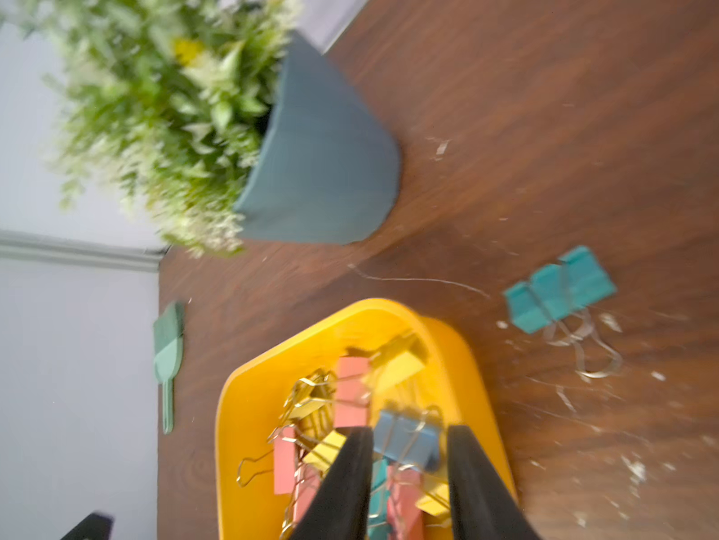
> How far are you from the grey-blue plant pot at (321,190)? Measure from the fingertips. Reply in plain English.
About 144 millimetres straight-line.
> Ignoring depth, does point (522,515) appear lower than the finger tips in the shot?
Yes.
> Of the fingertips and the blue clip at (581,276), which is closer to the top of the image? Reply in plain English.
The blue clip at (581,276) is closer to the top edge than the fingertips.
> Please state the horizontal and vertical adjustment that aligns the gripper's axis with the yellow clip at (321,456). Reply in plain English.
It's 66 millimetres to the left and 158 millimetres down in the gripper's frame.
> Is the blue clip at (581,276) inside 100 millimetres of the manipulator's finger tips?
no
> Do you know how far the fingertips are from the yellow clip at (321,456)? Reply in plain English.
About 199 millimetres.
